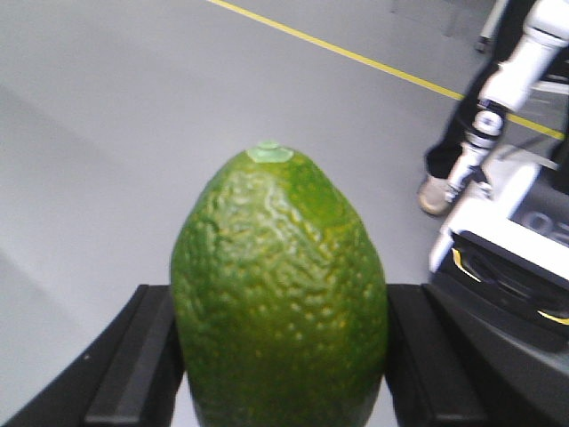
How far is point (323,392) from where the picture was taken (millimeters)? approx. 97 mm
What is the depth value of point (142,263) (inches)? approx. 54.1 in
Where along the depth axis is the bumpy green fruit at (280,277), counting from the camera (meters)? approx. 0.093 m
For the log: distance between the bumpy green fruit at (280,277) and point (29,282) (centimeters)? approx. 144.9 cm
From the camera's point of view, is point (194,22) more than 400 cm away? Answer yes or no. no
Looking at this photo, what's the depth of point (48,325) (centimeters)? approx. 122.4 cm
